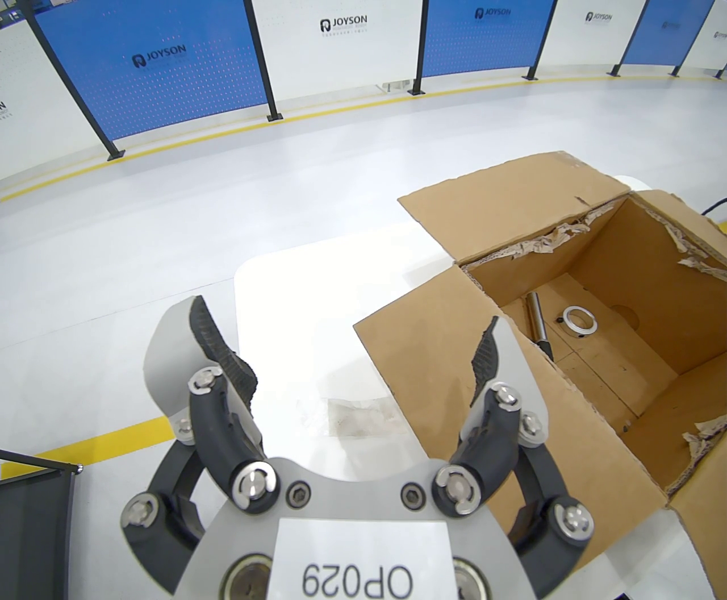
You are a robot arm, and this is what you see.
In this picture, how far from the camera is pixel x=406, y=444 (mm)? 322
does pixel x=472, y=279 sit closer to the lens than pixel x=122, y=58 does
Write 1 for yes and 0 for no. 1
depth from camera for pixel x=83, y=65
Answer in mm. 1687
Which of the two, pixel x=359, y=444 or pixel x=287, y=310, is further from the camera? pixel x=287, y=310
